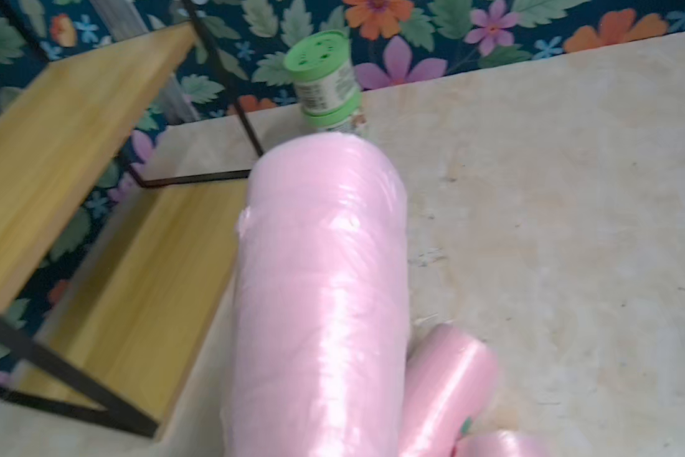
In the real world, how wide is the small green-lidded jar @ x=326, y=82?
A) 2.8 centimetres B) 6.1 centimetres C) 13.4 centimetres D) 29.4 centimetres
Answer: B) 6.1 centimetres
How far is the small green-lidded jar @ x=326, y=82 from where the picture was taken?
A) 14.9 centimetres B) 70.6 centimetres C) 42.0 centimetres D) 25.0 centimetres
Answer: C) 42.0 centimetres
